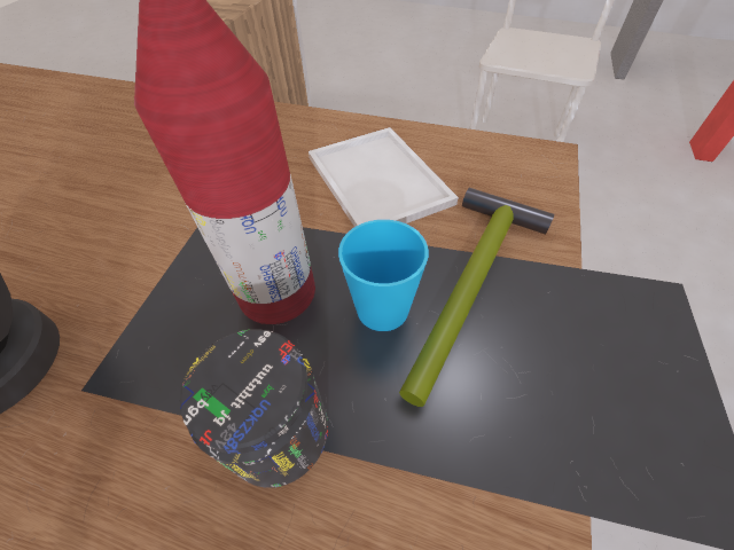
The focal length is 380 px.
camera range to the jar at (256, 408) = 24.1 centimetres
distance from camera to the cup at (383, 262) = 40.5 centimetres
the hammer at (468, 287) / the jar at (256, 408) distance = 25.1 centimetres
lens-to-tray at (381, 179) distance = 55.5 centimetres
3D dist pixel (501, 115) to the tray at (381, 179) = 192.4 centimetres
